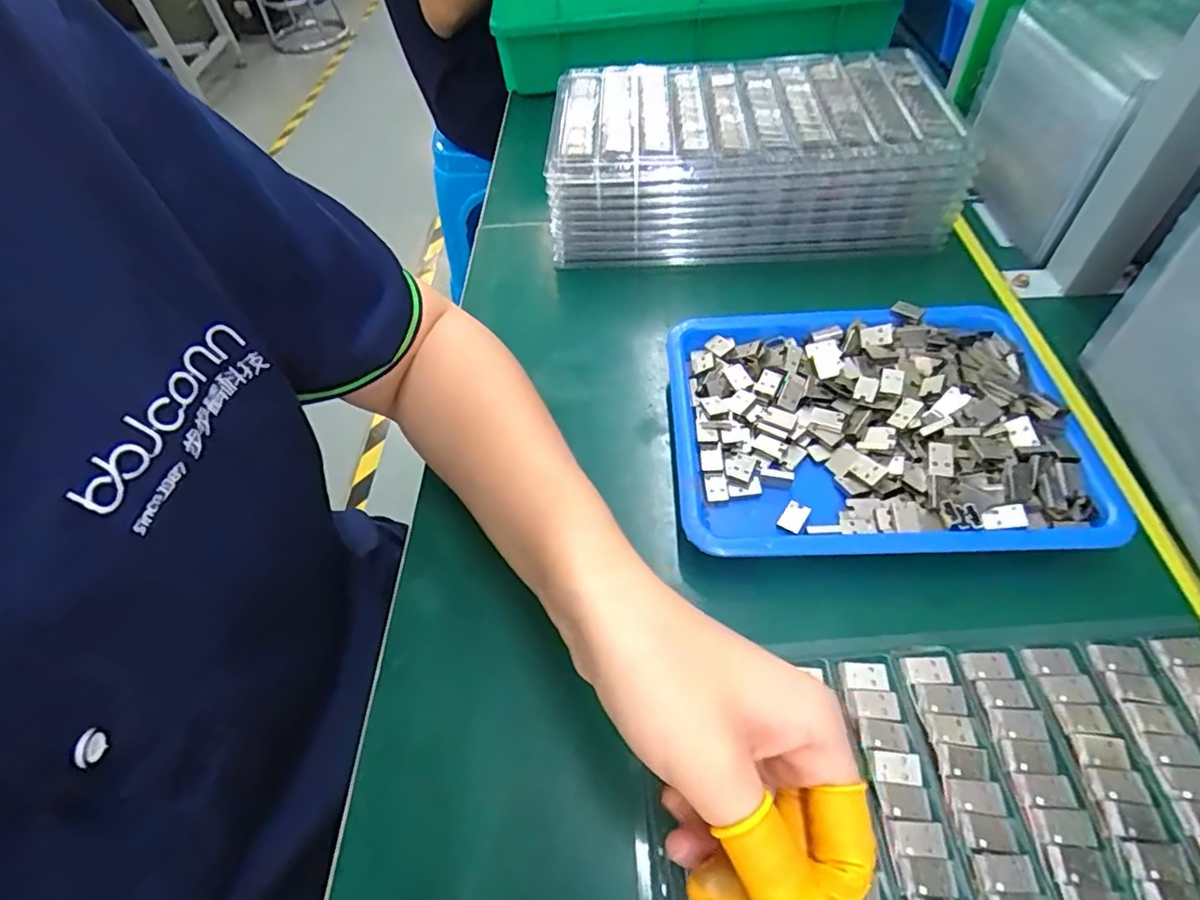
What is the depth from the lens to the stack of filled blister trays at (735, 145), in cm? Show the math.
Opposite edges: (544, 171), (973, 144)
True size across the view ≈ 34.9 cm
Size in the image = √((973 − 544)² + (171 − 144)²) = 430 px
Focal length ≈ 610 px
Depth = focal length × true size ÷ size in the image = 610 × 34.9 ÷ 430 = 49.5 cm
